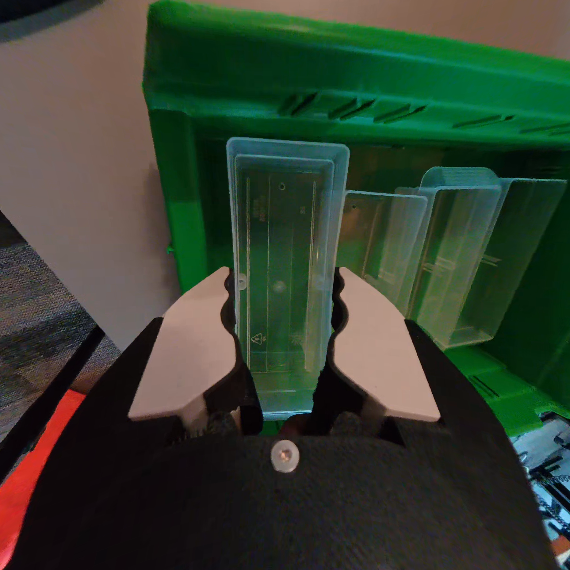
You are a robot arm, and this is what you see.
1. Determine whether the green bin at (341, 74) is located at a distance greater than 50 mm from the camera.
yes
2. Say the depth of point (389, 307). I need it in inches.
3.8 in
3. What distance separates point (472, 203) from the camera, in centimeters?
18.4 cm
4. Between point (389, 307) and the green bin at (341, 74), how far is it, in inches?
3.1 in
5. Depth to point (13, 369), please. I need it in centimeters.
88.4 cm
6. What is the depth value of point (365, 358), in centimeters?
7.6 cm
